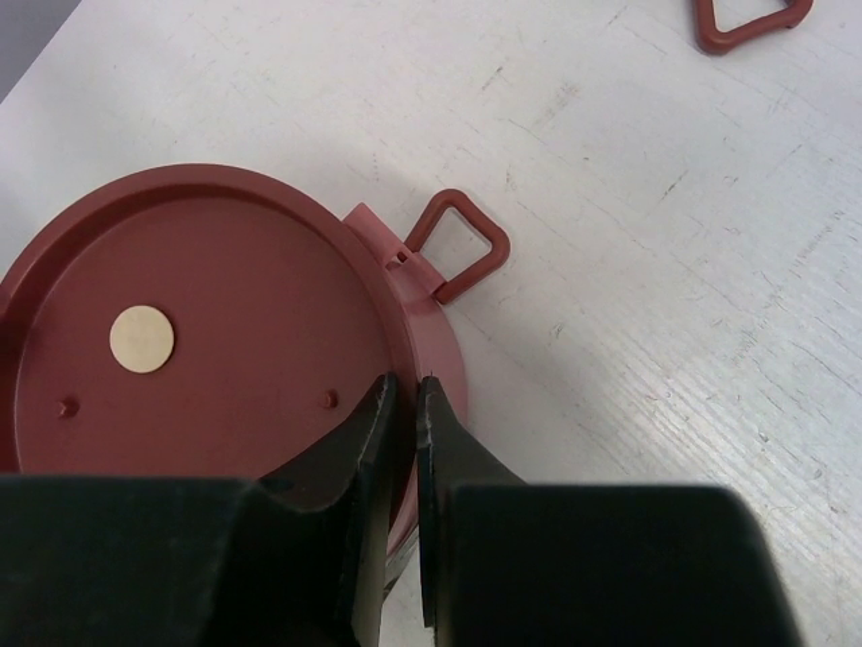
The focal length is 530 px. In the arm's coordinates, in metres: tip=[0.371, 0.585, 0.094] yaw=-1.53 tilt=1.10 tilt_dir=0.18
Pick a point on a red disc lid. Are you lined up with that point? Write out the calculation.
Red disc lid: at (286, 317)
Going straight down, the gripper lands at: (457, 402)
Error right in the picture ≈ -0.035 m
Error up in the picture ≈ 0.021 m
Picture right, in the arm's axes = (cos(yaw), sin(yaw)) = (cos(-1.53), sin(-1.53)) = (0.041, -0.999)
Picture up, in the arm's axes = (-sin(yaw), cos(yaw)) = (0.999, 0.041)
Move = error right * picture right + error up * picture up = -0.035 * (0.041, -0.999) + 0.021 * (0.999, 0.041) = (0.020, 0.036) m
Goal = tip + move = (0.371, 0.585) + (0.020, 0.036) = (0.391, 0.621) m
Length of the move = sqrt(0.020^2 + 0.036^2) = 0.041 m
Lined up (within 0.02 m)? 0.041 >= 0.02, so no
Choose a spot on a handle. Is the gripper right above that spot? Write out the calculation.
Handle: at (450, 198)
Going straight down, the gripper lands at: (457, 402)
Error right in the picture ≈ -0.002 m
Error up in the picture ≈ 0.084 m
Picture right, in the arm's axes = (cos(yaw), sin(yaw)) = (cos(-1.53), sin(-1.53)) = (0.041, -0.999)
Picture up, in the arm's axes = (-sin(yaw), cos(yaw)) = (0.999, 0.041)
Move = error right * picture right + error up * picture up = -0.002 * (0.041, -0.999) + 0.084 * (0.999, 0.041) = (0.084, 0.005) m
Goal = tip + move = (0.371, 0.585) + (0.084, 0.005) = (0.455, 0.590) m
Length of the move = sqrt(0.084^2 + 0.005^2) = 0.084 m
Lined up (within 0.02 m)? 0.084 >= 0.02, so no
